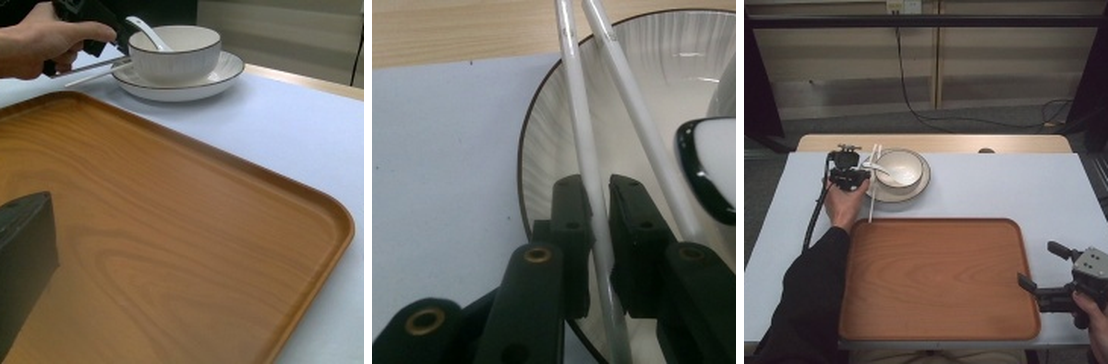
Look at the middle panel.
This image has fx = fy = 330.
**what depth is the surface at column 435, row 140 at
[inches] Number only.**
5.9

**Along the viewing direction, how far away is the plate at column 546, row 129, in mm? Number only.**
125

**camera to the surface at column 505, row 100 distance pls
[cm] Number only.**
16.4

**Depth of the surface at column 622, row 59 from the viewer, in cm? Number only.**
11.4

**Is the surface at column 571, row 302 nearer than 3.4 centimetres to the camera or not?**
No

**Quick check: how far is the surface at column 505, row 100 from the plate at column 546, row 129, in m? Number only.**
0.048

